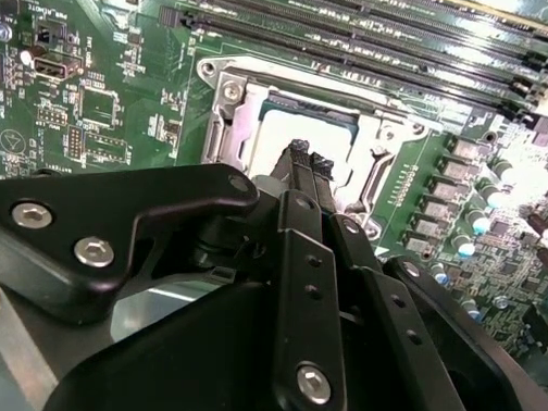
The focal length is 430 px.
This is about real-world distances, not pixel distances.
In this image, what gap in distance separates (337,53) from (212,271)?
10.9 cm

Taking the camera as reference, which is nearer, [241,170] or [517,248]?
[241,170]

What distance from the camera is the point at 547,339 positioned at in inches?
8.52

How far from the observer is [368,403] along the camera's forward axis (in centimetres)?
7.3

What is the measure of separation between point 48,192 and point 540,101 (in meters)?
0.17

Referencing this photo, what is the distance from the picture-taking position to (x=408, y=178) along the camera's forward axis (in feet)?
0.66

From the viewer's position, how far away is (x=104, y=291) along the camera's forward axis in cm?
6.8

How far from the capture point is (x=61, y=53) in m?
0.18

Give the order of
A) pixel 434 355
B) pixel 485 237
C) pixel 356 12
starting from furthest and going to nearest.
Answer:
pixel 485 237 → pixel 356 12 → pixel 434 355

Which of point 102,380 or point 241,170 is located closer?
point 102,380

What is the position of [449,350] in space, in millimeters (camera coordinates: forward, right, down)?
(101, 41, 34)

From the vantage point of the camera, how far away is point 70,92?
7.45 inches

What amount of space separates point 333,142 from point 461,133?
0.186 ft

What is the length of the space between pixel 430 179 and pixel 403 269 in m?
0.10

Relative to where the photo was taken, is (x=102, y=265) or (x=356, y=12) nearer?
(x=102, y=265)

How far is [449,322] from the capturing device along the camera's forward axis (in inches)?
4.07

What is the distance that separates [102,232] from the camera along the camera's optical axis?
0.249 feet

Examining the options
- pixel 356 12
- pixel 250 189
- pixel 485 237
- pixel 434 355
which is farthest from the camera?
pixel 485 237

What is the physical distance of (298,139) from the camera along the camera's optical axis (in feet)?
0.61

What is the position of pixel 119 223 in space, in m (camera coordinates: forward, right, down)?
(0.080, -0.029, 0.003)

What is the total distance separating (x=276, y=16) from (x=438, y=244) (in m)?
0.13

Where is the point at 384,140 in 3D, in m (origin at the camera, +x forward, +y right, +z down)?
(0.186, 0.047, -0.028)

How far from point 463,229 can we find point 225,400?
0.18m
